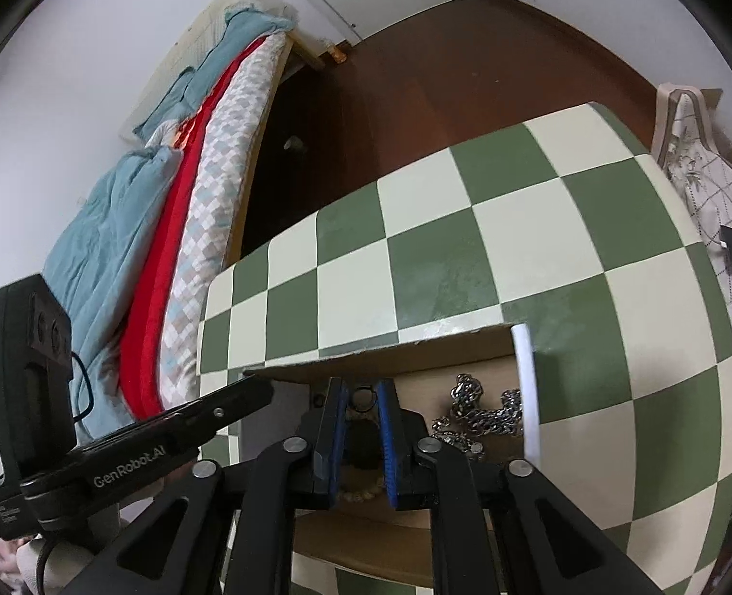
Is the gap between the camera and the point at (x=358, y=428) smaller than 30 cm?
yep
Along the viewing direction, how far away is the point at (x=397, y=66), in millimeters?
about 1074 mm
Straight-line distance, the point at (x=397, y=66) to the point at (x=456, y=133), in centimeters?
about 66.2 cm
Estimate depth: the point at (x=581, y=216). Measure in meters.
about 0.156 m
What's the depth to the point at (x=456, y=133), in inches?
about 30.8 in
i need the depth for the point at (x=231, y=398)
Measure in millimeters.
about 128 mm
